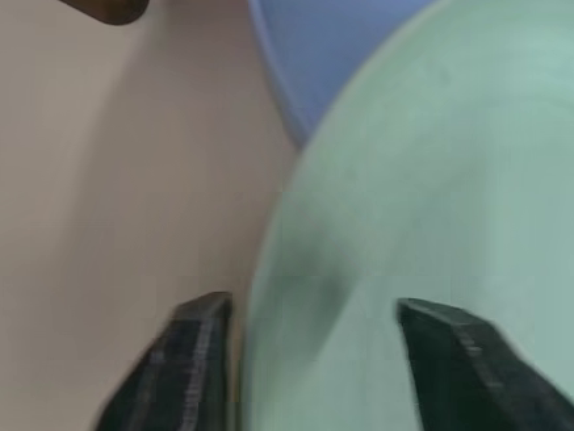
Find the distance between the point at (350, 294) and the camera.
Approx. 0.112 m
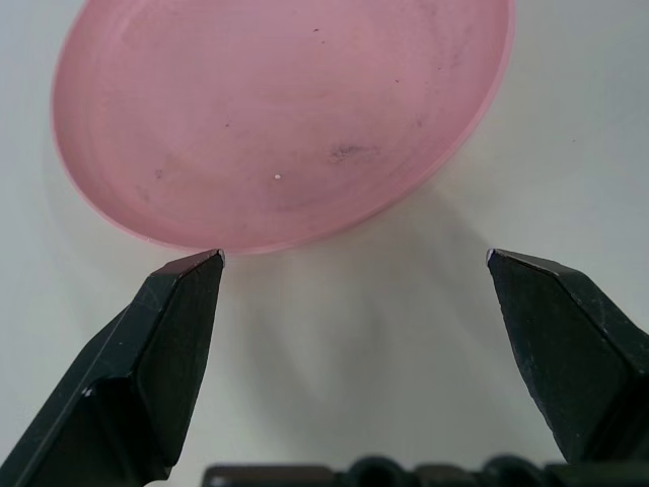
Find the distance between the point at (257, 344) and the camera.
Approx. 0.153 m
